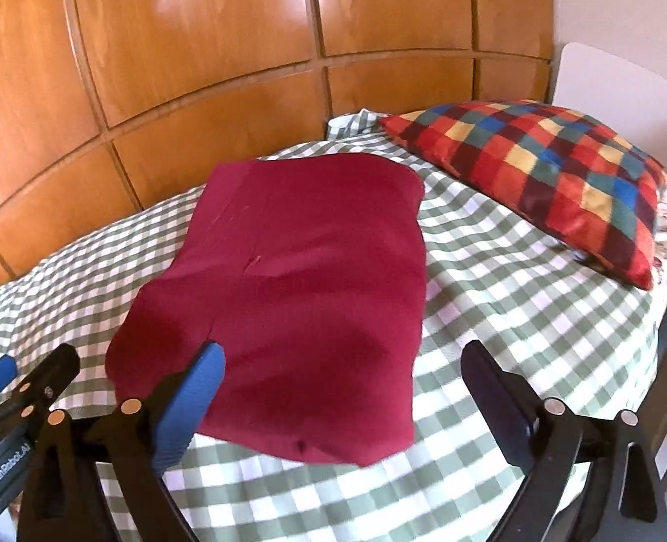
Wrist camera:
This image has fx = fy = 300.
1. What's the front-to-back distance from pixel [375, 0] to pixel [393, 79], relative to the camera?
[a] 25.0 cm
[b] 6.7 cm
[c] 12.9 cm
c
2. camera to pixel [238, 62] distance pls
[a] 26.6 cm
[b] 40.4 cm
b
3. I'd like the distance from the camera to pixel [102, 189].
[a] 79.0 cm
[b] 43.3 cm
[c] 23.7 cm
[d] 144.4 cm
b
